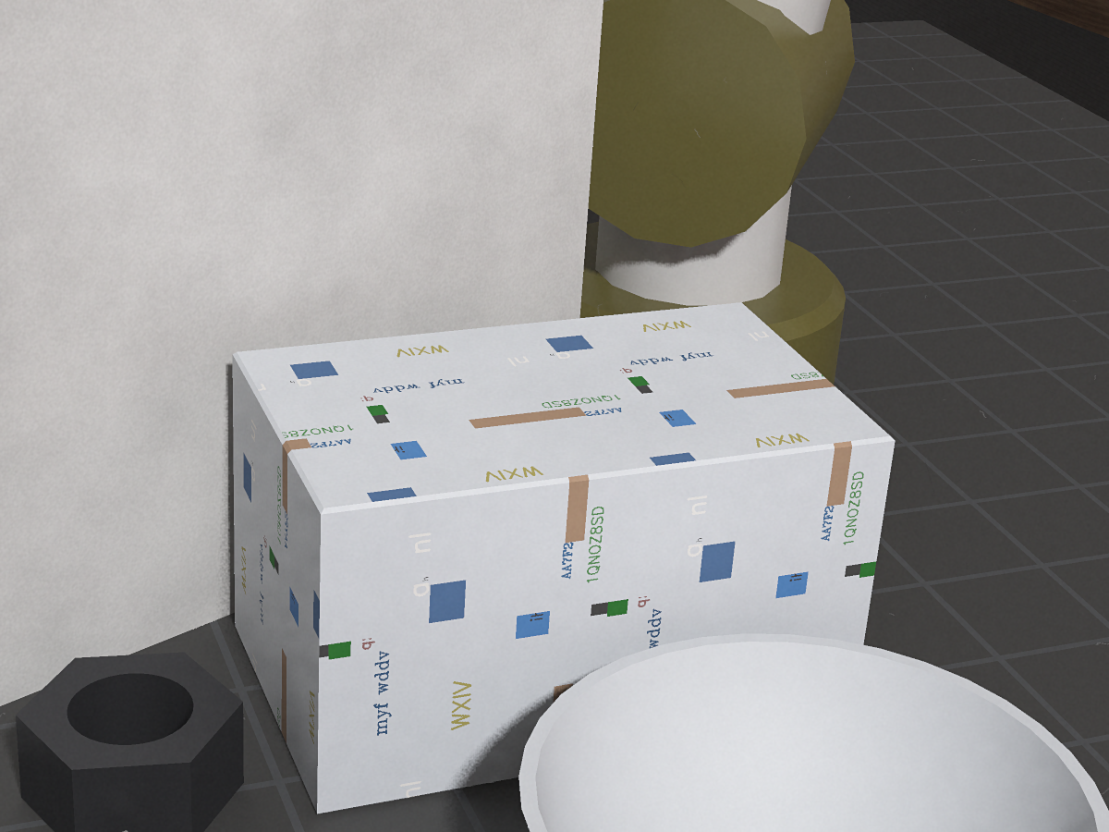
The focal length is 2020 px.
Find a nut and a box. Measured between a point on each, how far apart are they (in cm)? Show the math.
Nut: at (136, 775), depth ≈ 38.7 cm
Box: at (529, 526), depth ≈ 39.5 cm
Gap in the image plane ≈ 8.9 cm
Depth gap = 39.5 - 38.7 = 0.8 cm
Straight-line distance = √(gap in the image plane² + depth gap²) = √(8.9² + 0.8²) = 8.9 cm
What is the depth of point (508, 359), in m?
0.44
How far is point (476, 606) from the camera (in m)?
0.40
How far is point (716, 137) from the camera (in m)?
0.53
